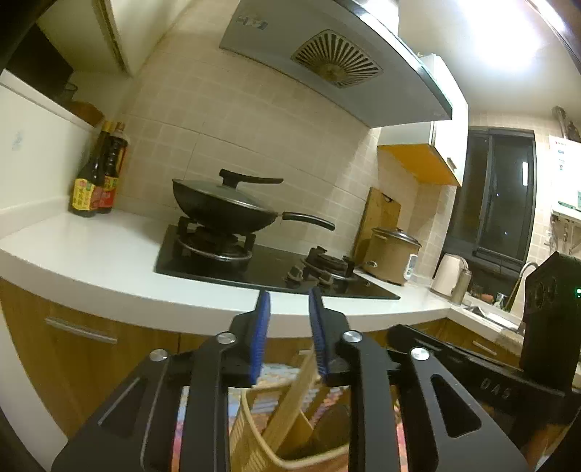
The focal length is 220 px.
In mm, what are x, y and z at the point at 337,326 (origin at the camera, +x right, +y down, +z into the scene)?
(20, 36, 87)

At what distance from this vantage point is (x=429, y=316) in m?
0.674

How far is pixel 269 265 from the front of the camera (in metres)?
0.619

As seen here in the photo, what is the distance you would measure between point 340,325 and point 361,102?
110.3cm

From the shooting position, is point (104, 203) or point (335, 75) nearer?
point (104, 203)

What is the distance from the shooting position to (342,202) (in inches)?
43.93

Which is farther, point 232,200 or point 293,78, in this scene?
point 293,78

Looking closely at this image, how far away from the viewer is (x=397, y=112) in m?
0.830

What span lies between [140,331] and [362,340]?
0.323 metres

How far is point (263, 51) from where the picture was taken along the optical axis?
2.183 ft

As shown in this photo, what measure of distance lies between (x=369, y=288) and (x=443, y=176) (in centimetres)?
97.2

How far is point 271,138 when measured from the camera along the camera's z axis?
868 millimetres

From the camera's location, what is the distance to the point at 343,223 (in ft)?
3.782

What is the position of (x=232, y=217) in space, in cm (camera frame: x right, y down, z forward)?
(-13.5, -5.5, 50.6)

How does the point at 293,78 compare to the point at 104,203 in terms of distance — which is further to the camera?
the point at 293,78

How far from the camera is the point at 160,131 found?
658 mm

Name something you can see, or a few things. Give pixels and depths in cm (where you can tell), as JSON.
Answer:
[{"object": "rice cooker", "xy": [392, 254], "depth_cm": 95.1}, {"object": "black gas hob", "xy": [261, 268]}, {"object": "lidded wok", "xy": [221, 207], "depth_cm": 47.3}, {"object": "beige slotted utensil basket", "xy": [251, 432]}, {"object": "white counter", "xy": [90, 261]}]
